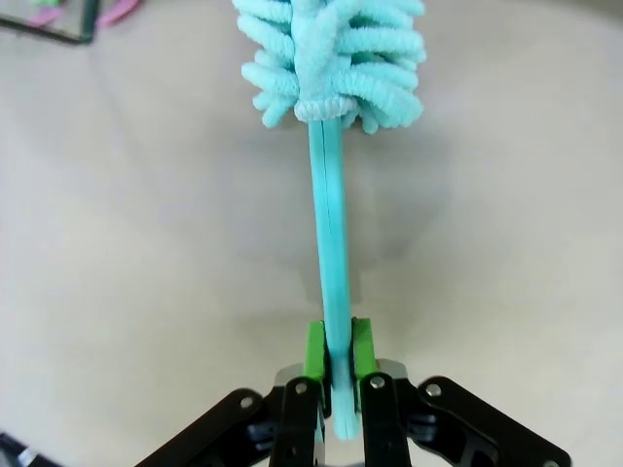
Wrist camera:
<question>camera to the fluffy chenille duster at pixel (331, 58) distance pls
Use inches. Just the number.</question>
<answer>4.3</answer>
<question>So how far away from us is the surface at (505, 50) in this picture in inches? Just the number.</question>
<answer>5.4</answer>
<question>Is the surface at (355, 167) at a shallower depth than the surface at (510, 438)? Yes or no?</question>
<answer>no</answer>
